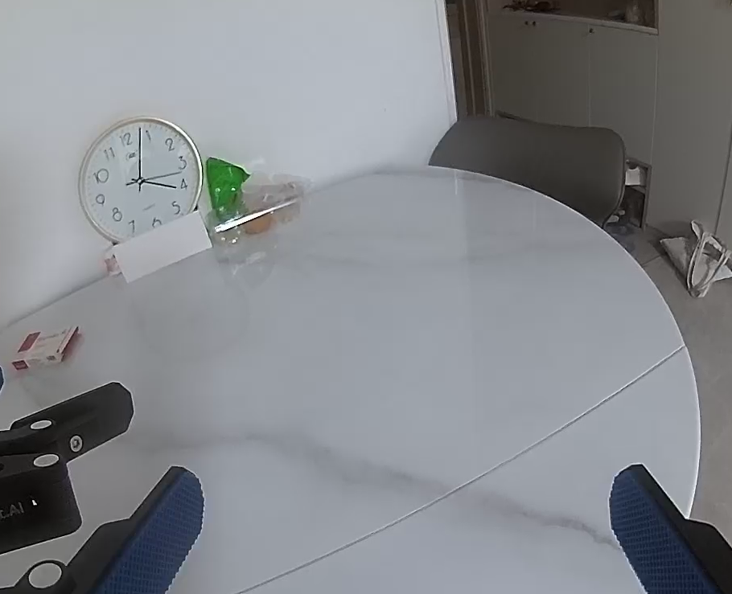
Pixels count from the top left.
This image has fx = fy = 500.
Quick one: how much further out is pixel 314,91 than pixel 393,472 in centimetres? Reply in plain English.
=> Around 52.4 cm, I think.
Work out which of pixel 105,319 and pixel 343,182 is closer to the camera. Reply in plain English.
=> Pixel 105,319 sits closer.
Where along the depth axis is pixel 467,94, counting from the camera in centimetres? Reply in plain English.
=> It's roughly 290.4 cm from the lens.
